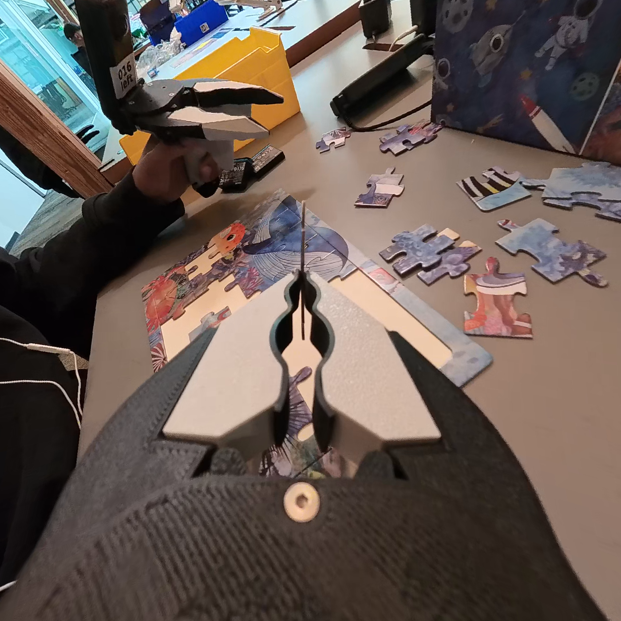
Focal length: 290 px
Euclidean the dark sleeve located at (x=48, y=252)–the spot at (x=378, y=121): 18.4 inches
d_depth(the dark sleeve located at (x=48, y=252), the tray located at (x=465, y=358)): 8.0 inches
farther from viewpoint the spot at (x=607, y=69) vs the spot at (x=378, y=121): the spot at (x=378, y=121)
distance from camera to the spot at (x=78, y=109): 170.4 inches
range the tray located at (x=465, y=358) to the spot at (x=607, y=69): 8.2 inches
the spot at (x=37, y=52) distance from lens: 168.4 inches
less depth (the spot at (x=163, y=382) vs the spot at (x=604, y=455)): the spot at (x=163, y=382)
